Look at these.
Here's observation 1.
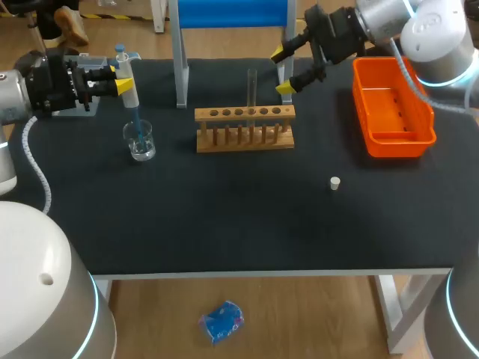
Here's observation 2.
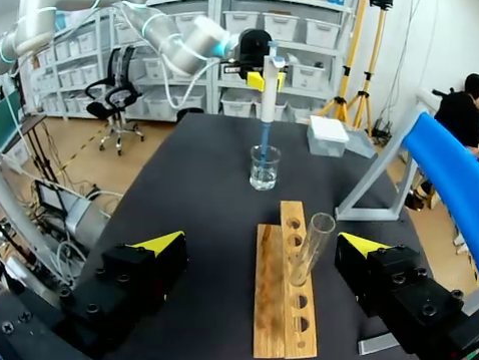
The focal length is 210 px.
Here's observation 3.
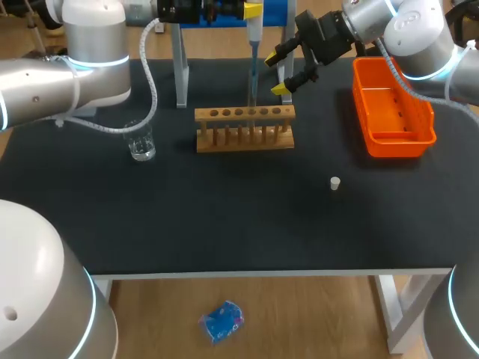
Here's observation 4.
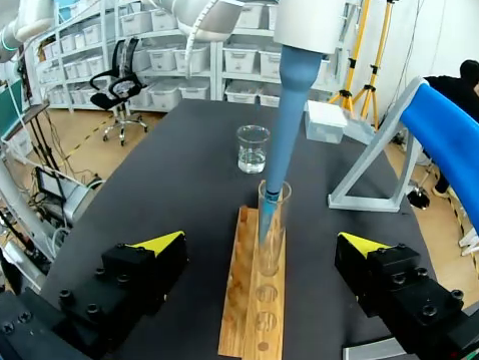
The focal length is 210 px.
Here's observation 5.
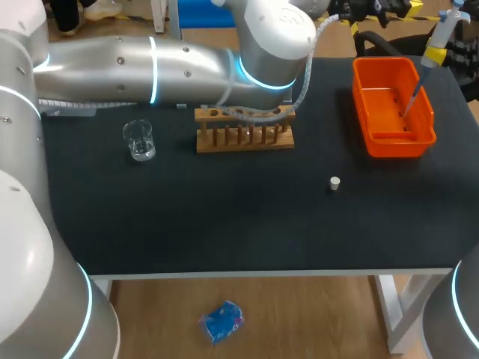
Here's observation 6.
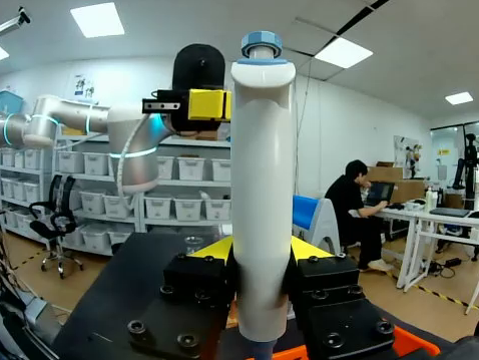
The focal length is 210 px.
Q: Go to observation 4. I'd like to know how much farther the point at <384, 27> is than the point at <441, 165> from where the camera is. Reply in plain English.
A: The depth of the point at <384, 27> minus the depth of the point at <441, 165> comes out to 98.0 cm.
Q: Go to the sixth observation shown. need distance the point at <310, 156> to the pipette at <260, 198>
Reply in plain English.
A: Taking depth into account, the point at <310, 156> and the pipette at <260, 198> are 314.0 cm apart.
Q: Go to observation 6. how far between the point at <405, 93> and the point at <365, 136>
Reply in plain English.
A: The vector from the point at <405, 93> to the point at <365, 136> has a length of 129.9 cm.
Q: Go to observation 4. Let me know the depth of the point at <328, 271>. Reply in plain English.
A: The camera is separated from the point at <328, 271> by 28.3 cm.
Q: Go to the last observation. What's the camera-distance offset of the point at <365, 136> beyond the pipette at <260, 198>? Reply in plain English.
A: Relative to the pipette at <260, 198>, the point at <365, 136> is further back by 321.6 cm.
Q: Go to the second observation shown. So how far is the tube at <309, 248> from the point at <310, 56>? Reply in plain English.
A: As the crow flies, the tube at <309, 248> to the point at <310, 56> is 218.7 cm.
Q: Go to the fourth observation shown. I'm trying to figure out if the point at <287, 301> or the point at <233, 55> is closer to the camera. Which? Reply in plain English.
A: Between the point at <287, 301> and the point at <233, 55>, the one closer to the camera is the point at <287, 301>.
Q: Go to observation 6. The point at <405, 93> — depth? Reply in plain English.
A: The point at <405, 93> is at a depth of 288.2 cm.
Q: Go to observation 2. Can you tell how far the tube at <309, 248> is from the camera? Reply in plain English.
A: The depth of the tube at <309, 248> is 17.5 cm.
